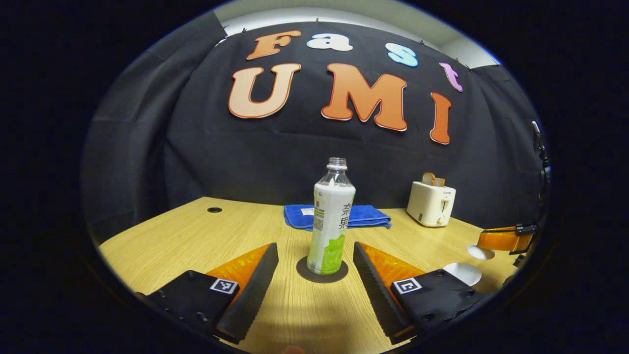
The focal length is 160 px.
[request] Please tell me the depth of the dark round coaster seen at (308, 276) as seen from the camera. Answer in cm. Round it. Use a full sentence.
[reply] Relative to the camera, the dark round coaster seen at (308, 276) sits at a depth of 21 centimetres.
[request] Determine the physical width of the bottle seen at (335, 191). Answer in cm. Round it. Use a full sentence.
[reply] The span of the bottle seen at (335, 191) from edge to edge is 5 centimetres.
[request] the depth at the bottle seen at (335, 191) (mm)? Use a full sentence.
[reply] The z-distance from the camera to the bottle seen at (335, 191) is 194 millimetres.
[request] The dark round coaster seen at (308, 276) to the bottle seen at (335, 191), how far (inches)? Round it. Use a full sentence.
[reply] The Euclidean distance from the dark round coaster seen at (308, 276) to the bottle seen at (335, 191) measures 7 inches.
